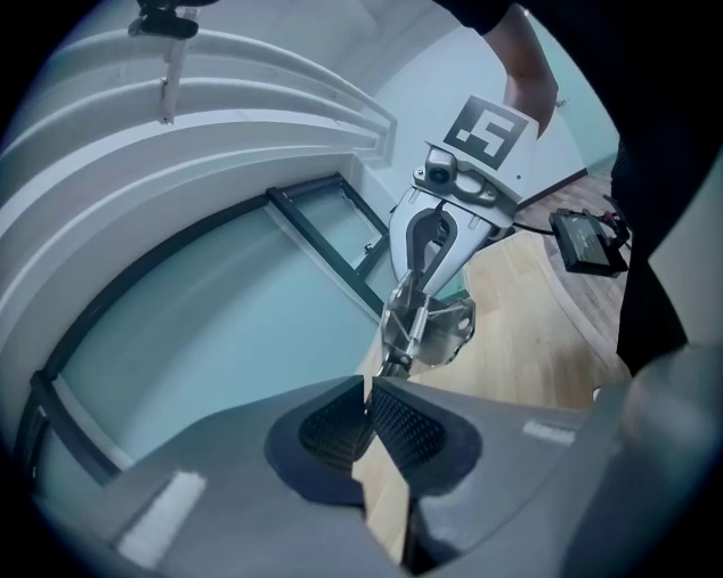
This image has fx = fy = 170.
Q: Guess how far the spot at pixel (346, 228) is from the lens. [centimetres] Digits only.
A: 151.9
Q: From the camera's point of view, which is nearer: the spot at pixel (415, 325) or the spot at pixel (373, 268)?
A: spot at pixel (415, 325)
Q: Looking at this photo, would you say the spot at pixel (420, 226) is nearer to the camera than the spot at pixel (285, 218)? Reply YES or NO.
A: YES
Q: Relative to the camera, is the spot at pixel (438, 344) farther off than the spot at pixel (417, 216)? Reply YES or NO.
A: NO
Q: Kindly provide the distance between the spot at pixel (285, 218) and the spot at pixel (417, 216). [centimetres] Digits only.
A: 118.2
